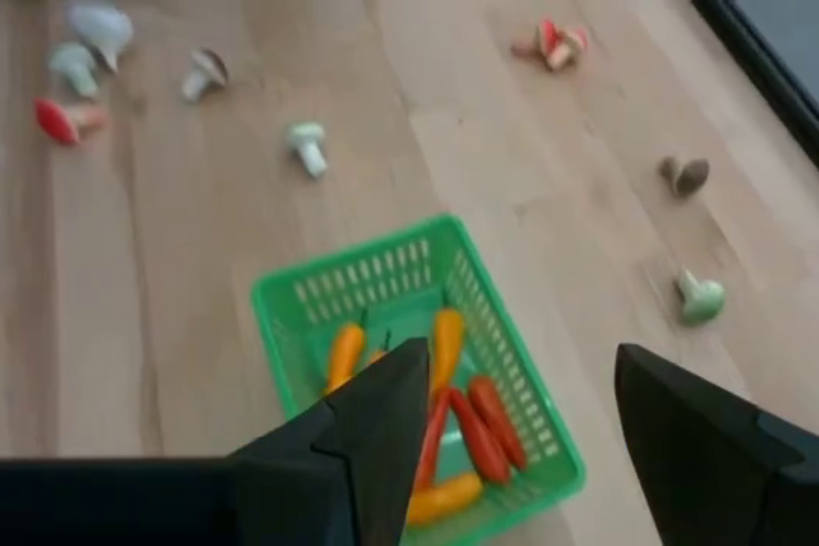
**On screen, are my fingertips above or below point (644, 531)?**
Above.

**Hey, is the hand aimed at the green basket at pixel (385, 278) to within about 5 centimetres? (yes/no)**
No.

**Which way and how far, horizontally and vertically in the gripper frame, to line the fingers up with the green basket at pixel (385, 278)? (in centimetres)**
left: 6.7, then down: 4.4

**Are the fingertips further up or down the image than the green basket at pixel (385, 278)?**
Down.

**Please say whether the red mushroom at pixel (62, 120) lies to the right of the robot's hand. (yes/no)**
No.

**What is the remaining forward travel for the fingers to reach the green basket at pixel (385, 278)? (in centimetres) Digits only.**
16.7

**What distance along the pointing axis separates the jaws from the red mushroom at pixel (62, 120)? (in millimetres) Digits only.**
230

